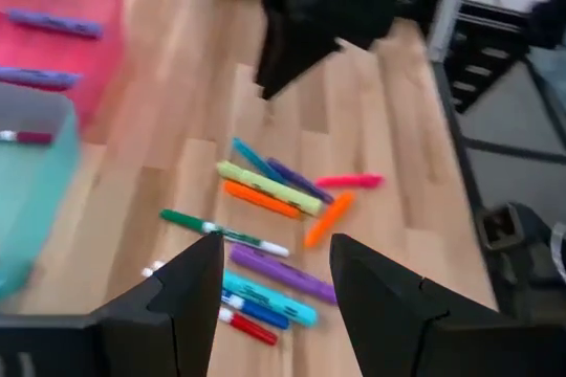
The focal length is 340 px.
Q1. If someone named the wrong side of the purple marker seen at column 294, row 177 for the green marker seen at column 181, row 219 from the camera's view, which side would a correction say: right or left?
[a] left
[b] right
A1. a

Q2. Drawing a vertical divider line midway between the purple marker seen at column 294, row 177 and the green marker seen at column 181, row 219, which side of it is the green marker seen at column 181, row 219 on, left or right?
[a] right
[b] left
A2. b

